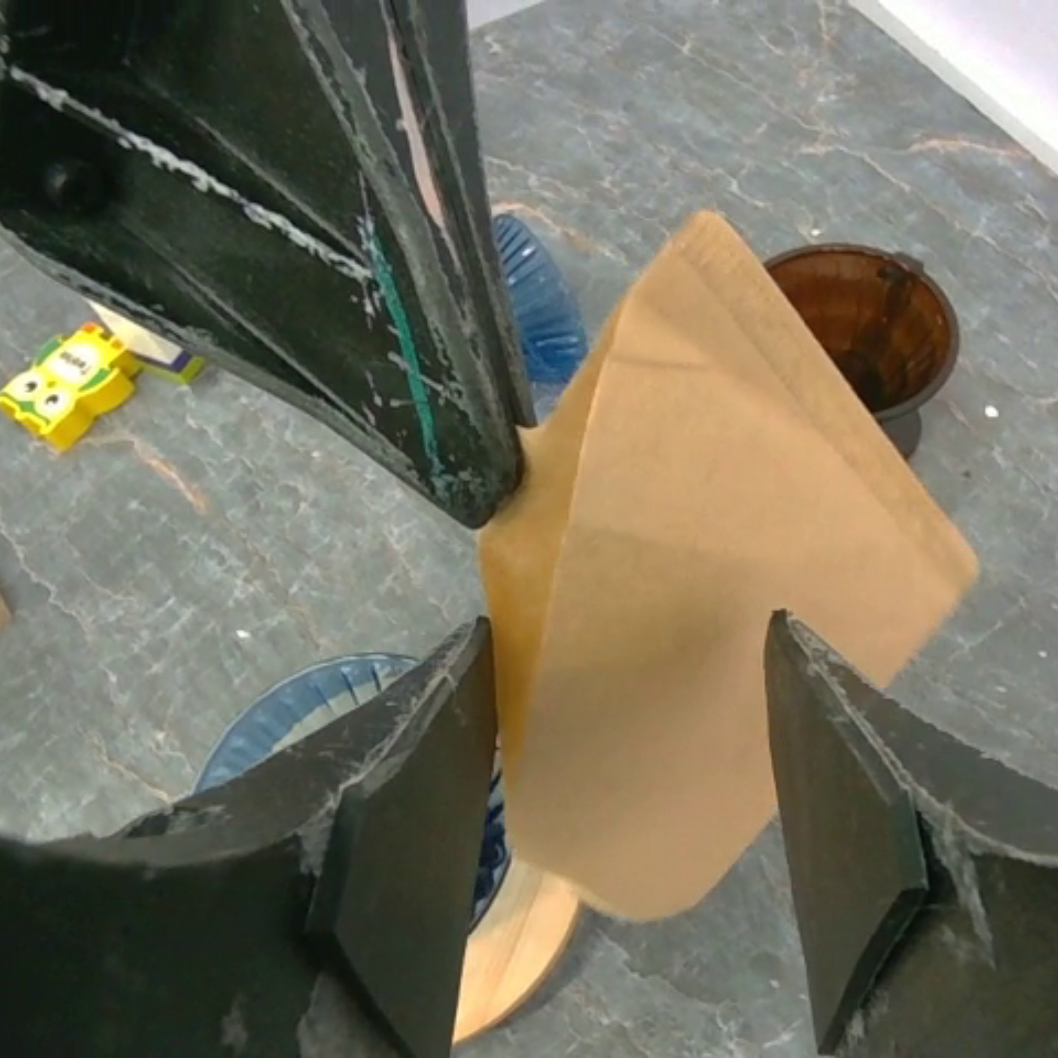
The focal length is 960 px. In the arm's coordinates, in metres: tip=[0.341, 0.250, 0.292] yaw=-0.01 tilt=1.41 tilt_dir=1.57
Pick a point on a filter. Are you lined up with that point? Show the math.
Filter: at (715, 552)
Where the gripper would land if it went straight down: (631, 639)
Gap right in the picture ≈ 0.014 m
Gap up in the picture ≈ 0.012 m
Picture right, in the arm's axes = (cos(yaw), sin(yaw)) = (cos(-0.01), sin(-0.01)) = (1.000, -0.010)
Picture up, in the arm's axes = (-sin(yaw), cos(yaw)) = (0.010, 1.000)
Move = gap right × picture right + gap up × picture up = 0.014 × (1.000, -0.010) + 0.012 × (0.010, 1.000) = (0.014, 0.012) m
New position = tip + move = (0.341, 0.250) + (0.014, 0.012) = (0.355, 0.262) m
Length of the move = √(0.014² + 0.012²) = 0.018 m
Lined up (within 0.02 m)? 0.018 < 0.02, so yes
